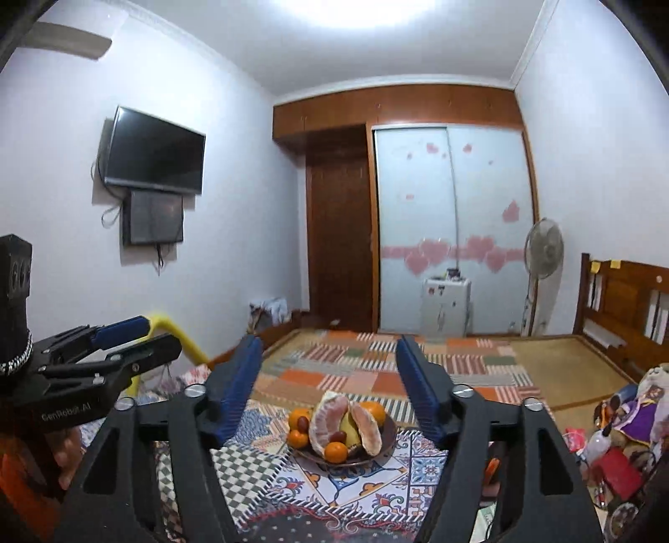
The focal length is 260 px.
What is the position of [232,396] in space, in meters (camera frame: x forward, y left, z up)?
(0.073, 0.030, -0.038)

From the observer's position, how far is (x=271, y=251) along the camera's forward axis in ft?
8.413

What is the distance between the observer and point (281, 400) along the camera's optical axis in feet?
2.794

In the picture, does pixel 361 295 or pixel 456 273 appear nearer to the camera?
pixel 456 273

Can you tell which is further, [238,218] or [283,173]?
[283,173]

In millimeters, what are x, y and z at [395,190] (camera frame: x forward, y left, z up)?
(2167, -612, 777)

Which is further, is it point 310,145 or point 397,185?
point 310,145

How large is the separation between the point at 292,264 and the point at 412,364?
116.44 inches

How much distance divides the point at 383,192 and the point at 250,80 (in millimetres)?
1710

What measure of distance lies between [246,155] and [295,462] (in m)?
2.320

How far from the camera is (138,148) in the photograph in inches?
38.52

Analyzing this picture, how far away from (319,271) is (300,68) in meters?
2.288

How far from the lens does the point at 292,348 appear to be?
1.355 meters

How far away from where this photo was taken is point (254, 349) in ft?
0.341

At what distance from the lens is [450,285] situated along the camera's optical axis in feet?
5.683

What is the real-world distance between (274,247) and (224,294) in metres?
0.896

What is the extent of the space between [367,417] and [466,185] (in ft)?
7.136

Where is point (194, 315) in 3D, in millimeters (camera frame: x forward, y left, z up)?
(1580, 894, -259)

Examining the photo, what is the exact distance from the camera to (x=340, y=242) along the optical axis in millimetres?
2999

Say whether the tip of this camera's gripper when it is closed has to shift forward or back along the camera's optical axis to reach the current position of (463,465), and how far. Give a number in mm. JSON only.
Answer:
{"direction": "back", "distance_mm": 84}

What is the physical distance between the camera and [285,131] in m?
2.389

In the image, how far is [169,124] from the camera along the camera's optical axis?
44.85 inches

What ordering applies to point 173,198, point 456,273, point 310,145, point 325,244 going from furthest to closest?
1. point 325,244
2. point 310,145
3. point 456,273
4. point 173,198

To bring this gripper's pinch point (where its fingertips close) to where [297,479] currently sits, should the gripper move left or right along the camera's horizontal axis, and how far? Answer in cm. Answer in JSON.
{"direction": "left", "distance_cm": 4.6}

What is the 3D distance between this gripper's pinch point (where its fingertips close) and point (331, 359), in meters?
1.132

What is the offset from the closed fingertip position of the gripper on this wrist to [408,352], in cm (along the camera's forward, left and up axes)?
(-2.3, -3.5, 0.3)

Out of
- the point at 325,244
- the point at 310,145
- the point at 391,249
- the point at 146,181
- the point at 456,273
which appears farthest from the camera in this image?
the point at 325,244
